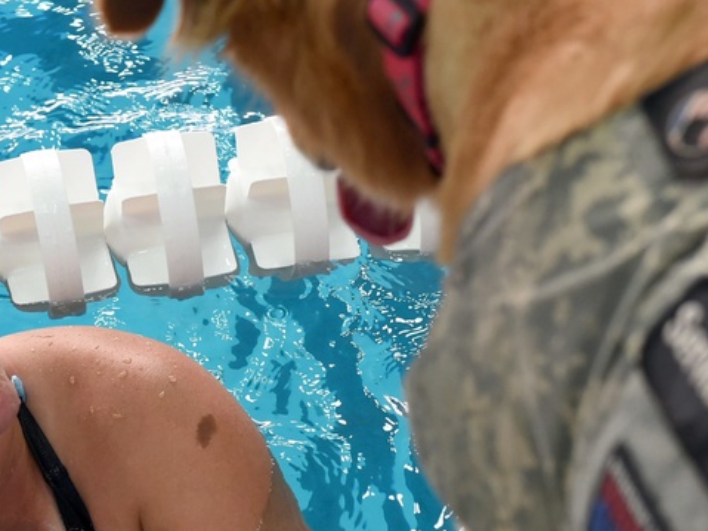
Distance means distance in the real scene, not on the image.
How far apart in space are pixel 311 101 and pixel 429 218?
220cm

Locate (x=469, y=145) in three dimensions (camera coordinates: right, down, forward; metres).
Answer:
(0.12, -0.12, 1.39)

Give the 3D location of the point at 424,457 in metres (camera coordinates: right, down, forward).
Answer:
(0.08, 0.21, 1.46)

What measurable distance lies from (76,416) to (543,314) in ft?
5.87

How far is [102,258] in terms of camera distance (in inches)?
147

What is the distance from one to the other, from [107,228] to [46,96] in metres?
1.23

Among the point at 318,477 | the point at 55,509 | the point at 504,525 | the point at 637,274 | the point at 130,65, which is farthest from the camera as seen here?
the point at 130,65

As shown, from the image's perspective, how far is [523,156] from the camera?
1258 millimetres

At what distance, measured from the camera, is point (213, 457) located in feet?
9.05

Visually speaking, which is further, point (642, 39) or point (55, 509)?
point (55, 509)

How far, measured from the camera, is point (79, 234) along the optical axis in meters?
3.76

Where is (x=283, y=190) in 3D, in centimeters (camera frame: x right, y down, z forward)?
(-20, -21, 376)

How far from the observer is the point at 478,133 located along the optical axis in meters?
1.38

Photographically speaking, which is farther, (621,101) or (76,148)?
(76,148)

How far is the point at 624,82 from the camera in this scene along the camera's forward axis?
1.21 meters

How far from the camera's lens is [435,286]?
4253 mm

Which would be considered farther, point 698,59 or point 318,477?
point 318,477

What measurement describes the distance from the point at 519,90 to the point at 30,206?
2602 millimetres

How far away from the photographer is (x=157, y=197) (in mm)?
3722

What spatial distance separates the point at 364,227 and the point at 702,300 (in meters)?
0.91

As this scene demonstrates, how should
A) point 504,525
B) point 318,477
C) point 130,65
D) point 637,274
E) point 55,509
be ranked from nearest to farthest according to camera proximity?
point 637,274 → point 504,525 → point 55,509 → point 318,477 → point 130,65

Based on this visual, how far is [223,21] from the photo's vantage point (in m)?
1.61

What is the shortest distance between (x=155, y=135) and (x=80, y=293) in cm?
51
